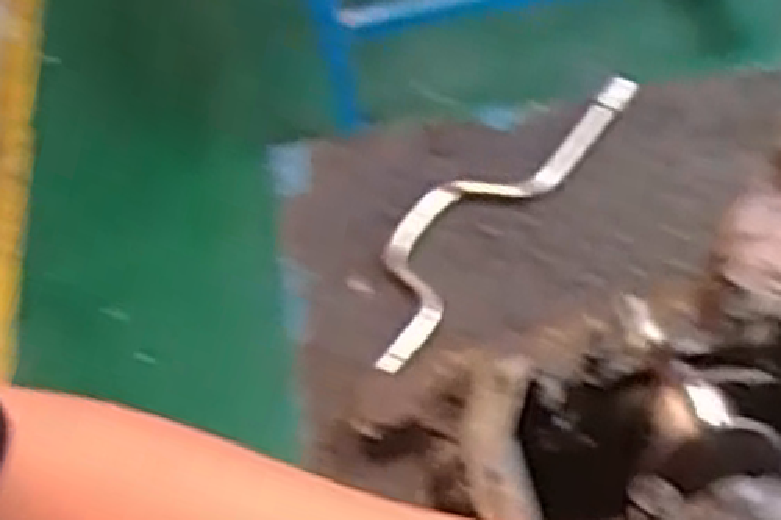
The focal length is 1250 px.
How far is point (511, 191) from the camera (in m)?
1.069
